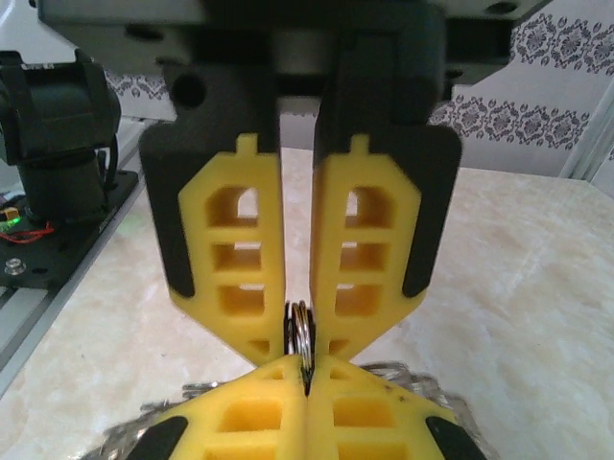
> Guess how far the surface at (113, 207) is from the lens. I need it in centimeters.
It's roughly 38.2 cm from the lens.
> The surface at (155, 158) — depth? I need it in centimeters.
I'd say 7.3 cm.
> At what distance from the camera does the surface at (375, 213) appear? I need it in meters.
Somewhere near 0.085 m.
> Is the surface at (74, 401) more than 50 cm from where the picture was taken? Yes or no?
no
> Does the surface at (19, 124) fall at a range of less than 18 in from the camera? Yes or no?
yes
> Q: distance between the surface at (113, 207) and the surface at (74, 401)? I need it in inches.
Just about 8.4 in.
